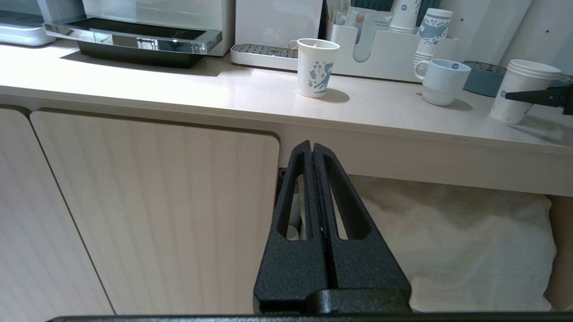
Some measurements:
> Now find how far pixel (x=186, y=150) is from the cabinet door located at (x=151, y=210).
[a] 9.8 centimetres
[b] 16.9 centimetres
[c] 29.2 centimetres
[b]
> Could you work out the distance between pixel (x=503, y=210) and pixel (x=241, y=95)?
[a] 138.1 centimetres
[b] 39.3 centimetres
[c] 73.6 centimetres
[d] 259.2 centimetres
[c]
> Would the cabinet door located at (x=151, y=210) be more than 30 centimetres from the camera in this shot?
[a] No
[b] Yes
[b]
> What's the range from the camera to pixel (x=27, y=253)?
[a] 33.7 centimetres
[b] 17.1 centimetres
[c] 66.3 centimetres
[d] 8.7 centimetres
[c]
